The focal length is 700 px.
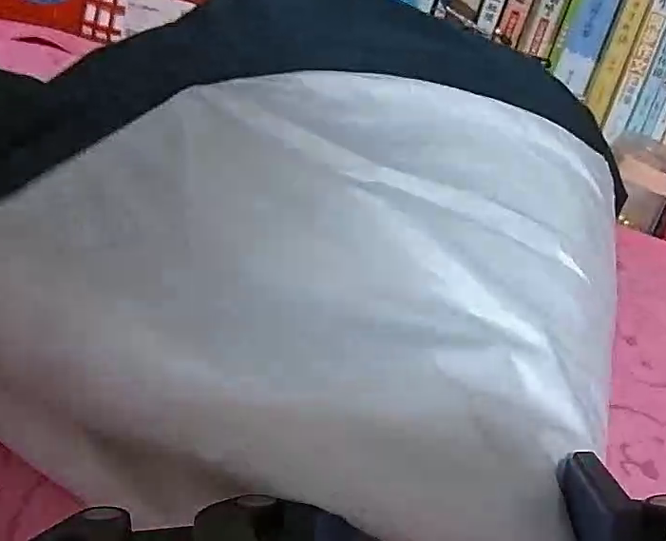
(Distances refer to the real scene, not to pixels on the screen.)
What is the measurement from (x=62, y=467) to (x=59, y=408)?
0.050 feet

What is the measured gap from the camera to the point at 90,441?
0.14 meters

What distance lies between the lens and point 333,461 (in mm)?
120

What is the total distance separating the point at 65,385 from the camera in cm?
13.6

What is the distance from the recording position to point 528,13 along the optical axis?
1.537ft

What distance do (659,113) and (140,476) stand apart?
1.485 ft

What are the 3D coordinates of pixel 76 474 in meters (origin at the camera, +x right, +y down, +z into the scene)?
(-0.057, 0.043, 0.143)

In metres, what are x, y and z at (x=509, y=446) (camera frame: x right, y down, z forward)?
(0.032, 0.032, 0.125)

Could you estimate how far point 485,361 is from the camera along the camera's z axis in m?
0.14

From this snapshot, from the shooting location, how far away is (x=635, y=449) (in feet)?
0.77

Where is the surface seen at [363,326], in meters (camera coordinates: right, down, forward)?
(0.006, 0.011, 0.141)

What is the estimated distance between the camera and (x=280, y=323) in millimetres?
140

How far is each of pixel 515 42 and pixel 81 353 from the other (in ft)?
1.40

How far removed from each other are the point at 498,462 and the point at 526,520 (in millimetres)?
12

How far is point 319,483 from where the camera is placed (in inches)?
4.66

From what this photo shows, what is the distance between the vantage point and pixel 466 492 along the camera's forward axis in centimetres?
11.9

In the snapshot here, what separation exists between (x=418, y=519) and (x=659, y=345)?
0.24m

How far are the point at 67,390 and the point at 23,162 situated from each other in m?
0.07
